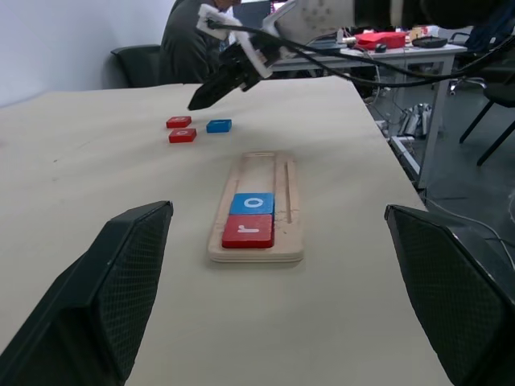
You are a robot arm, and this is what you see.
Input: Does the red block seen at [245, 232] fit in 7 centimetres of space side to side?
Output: Yes.
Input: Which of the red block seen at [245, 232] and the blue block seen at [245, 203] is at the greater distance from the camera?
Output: The blue block.
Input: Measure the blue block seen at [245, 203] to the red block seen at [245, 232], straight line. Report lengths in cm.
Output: Around 3.7 centimetres.
